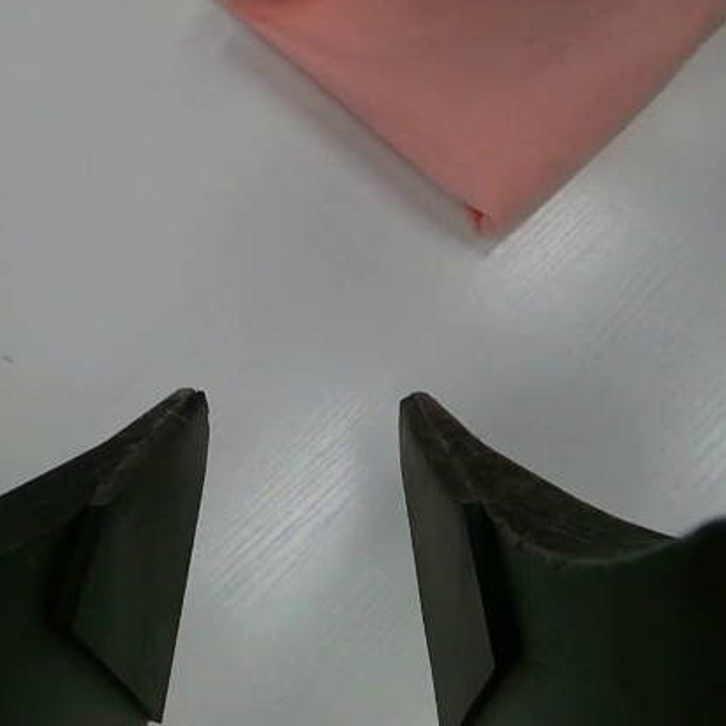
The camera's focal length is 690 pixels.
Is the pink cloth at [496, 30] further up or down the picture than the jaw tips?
up
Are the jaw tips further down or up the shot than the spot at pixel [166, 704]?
up
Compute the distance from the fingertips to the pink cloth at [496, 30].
9.8 inches
